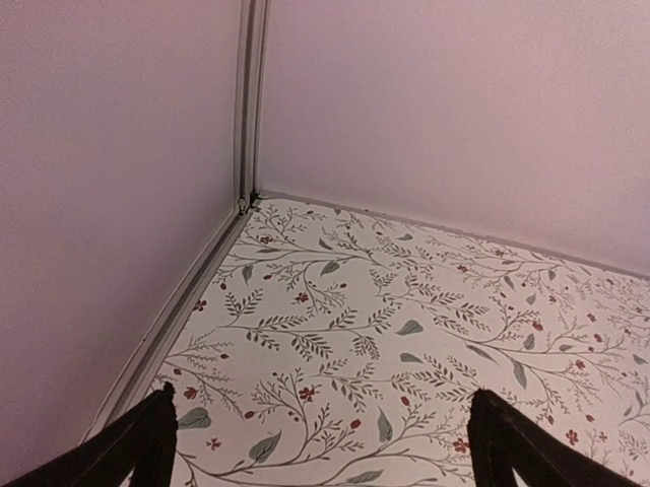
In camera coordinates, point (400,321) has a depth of 351 mm.
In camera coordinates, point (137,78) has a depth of 237 mm.
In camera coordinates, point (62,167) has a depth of 181 mm.
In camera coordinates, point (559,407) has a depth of 266 mm.
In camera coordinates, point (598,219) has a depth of 472 mm.
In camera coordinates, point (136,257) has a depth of 290 mm.
